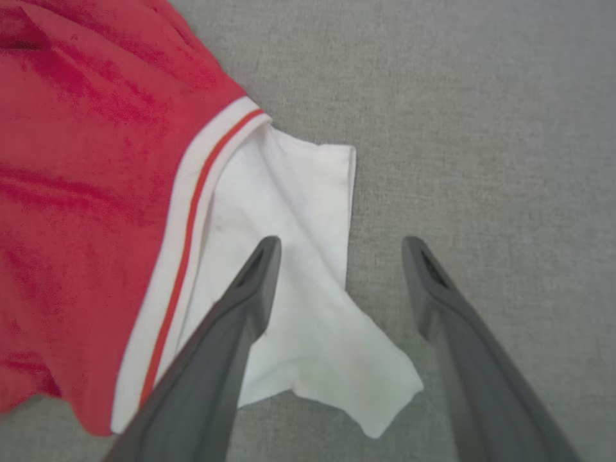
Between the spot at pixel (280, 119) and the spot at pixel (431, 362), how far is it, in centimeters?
14.1 cm
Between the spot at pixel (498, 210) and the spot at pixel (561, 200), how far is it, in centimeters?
3.5 cm
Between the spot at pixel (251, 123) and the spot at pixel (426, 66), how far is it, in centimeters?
11.1 cm
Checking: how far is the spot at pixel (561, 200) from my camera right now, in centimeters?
14.6 cm
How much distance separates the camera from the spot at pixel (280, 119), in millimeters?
169 mm
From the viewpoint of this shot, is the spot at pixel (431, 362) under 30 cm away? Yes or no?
yes
